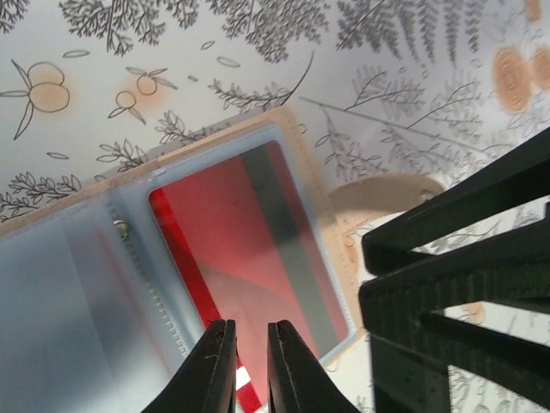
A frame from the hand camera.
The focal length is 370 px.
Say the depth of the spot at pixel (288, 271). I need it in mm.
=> 144mm
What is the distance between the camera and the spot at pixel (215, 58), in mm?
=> 135mm
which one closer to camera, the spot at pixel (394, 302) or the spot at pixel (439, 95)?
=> the spot at pixel (394, 302)
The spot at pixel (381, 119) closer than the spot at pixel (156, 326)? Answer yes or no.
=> no
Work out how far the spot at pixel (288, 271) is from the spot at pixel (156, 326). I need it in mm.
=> 52mm
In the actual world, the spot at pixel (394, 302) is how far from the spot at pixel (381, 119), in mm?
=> 104mm
